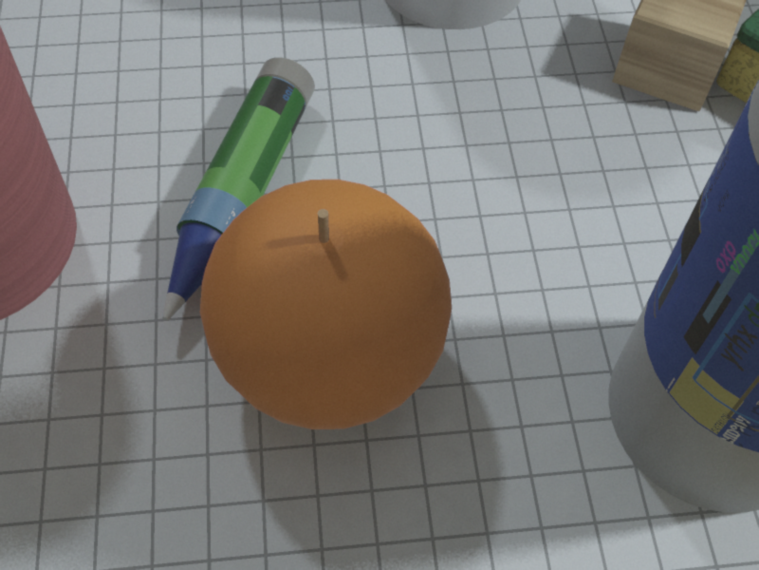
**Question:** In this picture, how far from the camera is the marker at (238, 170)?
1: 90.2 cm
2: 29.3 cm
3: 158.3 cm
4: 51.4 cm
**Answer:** 2

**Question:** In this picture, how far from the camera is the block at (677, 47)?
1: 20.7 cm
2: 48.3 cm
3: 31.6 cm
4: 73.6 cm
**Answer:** 3

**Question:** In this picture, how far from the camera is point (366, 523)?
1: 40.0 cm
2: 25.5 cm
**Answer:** 2

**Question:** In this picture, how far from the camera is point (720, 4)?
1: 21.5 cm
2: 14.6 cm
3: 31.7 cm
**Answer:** 3

